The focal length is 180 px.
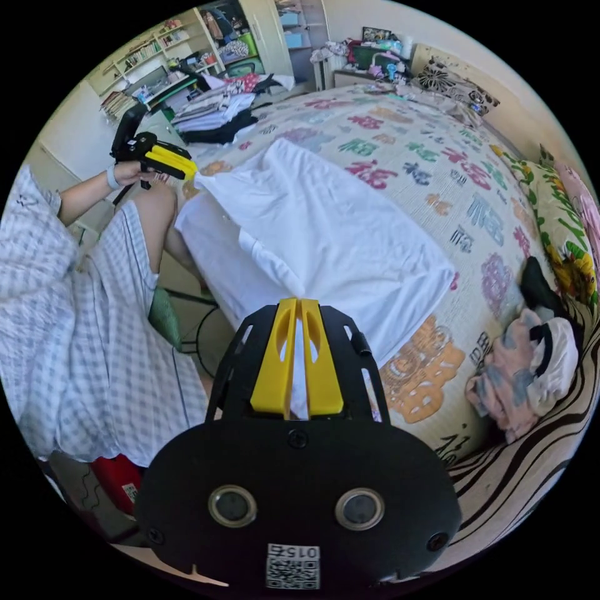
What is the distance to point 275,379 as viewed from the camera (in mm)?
67

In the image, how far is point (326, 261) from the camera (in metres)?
0.298

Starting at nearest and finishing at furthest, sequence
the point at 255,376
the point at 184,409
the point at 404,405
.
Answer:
the point at 255,376, the point at 184,409, the point at 404,405

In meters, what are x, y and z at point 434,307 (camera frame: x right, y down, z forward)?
(0.240, 0.005, 0.264)

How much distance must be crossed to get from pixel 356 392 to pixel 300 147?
0.591 m

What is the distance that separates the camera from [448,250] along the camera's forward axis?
28.0 centimetres

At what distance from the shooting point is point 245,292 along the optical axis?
0.314 m

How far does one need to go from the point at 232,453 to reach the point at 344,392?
1.77 inches

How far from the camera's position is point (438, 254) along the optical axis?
283 mm

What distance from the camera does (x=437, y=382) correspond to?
240 millimetres

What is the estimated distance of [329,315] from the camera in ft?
0.331

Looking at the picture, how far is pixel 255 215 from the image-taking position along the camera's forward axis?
0.340 metres

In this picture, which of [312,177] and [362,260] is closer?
[362,260]

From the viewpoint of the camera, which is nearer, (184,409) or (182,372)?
(184,409)

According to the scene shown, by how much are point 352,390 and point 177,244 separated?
669 millimetres

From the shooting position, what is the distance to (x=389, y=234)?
0.975 ft

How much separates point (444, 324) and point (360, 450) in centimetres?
32.2

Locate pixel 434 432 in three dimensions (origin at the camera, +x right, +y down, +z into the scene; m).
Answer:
(0.252, 0.243, 0.220)

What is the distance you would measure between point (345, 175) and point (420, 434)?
1.866 feet

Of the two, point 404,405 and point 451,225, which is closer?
point 404,405

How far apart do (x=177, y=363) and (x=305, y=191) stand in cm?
43.5

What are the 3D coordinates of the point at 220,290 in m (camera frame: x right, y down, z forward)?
(-0.160, -0.027, 0.323)

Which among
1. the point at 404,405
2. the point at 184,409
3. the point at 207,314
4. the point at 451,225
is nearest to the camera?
the point at 184,409
